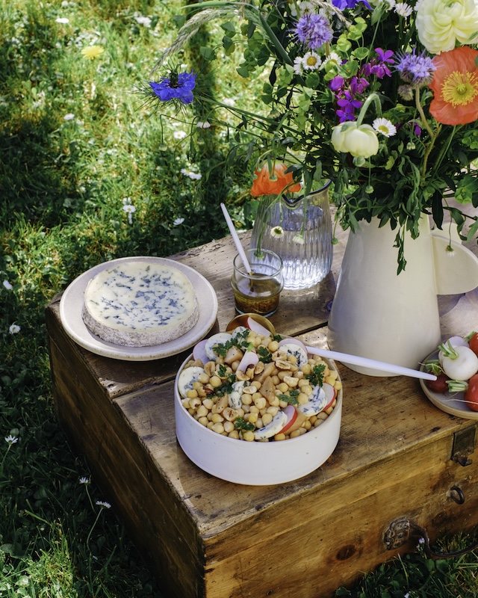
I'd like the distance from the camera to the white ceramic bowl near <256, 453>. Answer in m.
I'd say 1.375m.
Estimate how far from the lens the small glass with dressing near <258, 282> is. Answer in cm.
It's roughly 163.5cm from the lens.
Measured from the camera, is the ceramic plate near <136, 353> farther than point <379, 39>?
yes
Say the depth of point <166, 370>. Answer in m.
1.583m or so.
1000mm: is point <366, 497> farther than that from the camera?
yes
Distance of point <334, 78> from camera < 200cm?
yes
